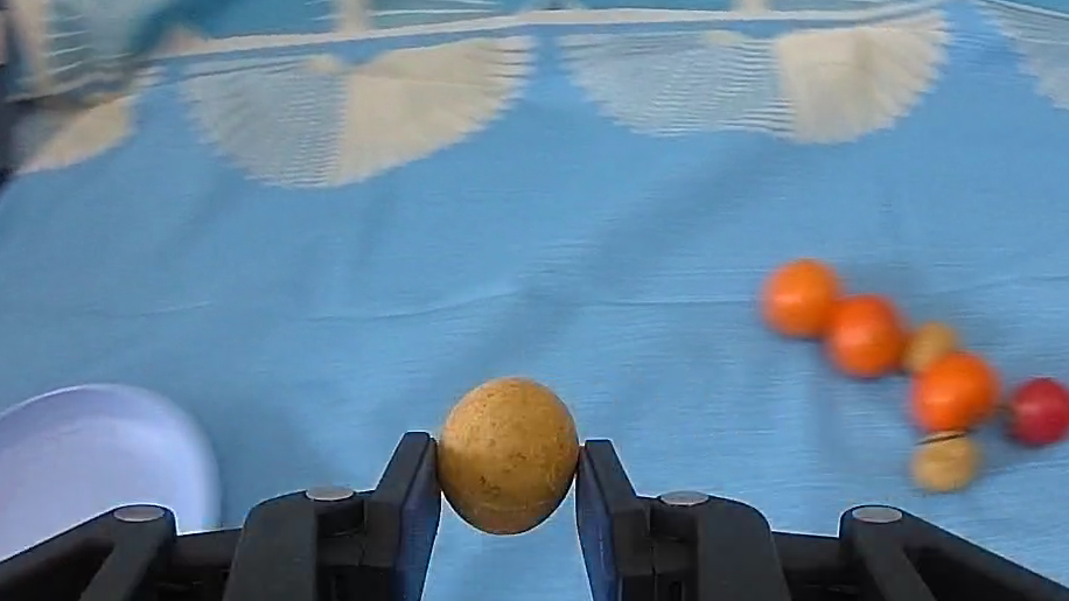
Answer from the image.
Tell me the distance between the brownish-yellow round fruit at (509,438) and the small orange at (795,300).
Roughly 28.2 cm in a straight line.
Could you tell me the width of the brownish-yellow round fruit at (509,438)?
Looks like 2.1 cm.
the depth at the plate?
The camera is 40.0 cm from the plate.
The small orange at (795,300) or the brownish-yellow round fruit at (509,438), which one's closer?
The brownish-yellow round fruit is nearer.
